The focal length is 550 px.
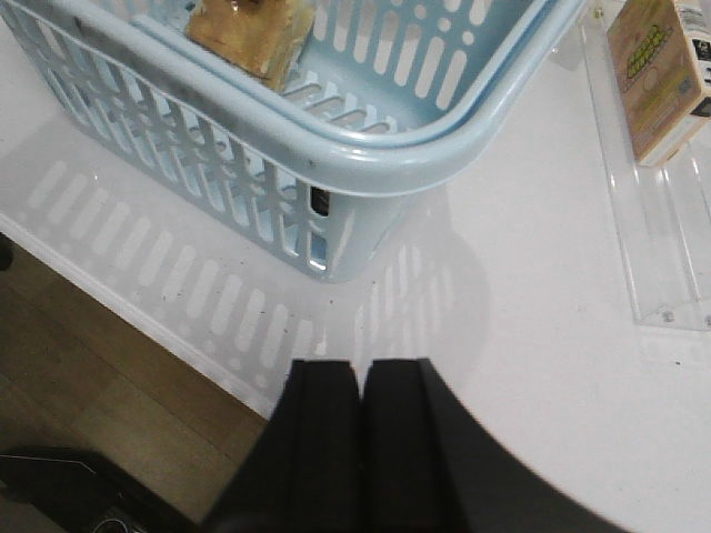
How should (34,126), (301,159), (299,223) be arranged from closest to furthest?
(301,159) < (299,223) < (34,126)

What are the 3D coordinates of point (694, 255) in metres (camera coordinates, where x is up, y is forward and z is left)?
(-0.002, 0.425, -0.264)

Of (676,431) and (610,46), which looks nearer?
(676,431)

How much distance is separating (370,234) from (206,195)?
12.1 cm

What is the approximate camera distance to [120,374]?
3.733ft

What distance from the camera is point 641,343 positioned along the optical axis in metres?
0.384

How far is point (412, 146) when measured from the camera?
201mm

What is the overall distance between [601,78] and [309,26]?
0.270 meters

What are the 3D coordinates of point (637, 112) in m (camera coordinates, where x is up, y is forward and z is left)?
(0.117, 0.457, -0.236)

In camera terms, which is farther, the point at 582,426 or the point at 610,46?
the point at 610,46

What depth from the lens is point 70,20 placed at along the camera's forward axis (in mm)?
216

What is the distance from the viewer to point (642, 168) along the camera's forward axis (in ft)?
1.502

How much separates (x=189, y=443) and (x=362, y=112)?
0.878m

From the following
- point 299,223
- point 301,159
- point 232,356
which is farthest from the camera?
point 232,356

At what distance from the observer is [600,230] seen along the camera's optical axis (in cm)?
42.6

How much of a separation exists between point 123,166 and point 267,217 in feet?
0.435

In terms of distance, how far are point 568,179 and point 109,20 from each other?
1.172 feet

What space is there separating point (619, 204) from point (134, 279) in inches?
14.50

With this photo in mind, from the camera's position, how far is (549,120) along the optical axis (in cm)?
47.2

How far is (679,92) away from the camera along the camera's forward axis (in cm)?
40.5

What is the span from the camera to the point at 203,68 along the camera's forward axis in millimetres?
208

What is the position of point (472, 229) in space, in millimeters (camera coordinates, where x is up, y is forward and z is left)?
(18, 412, -91)

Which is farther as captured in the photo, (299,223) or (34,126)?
(34,126)
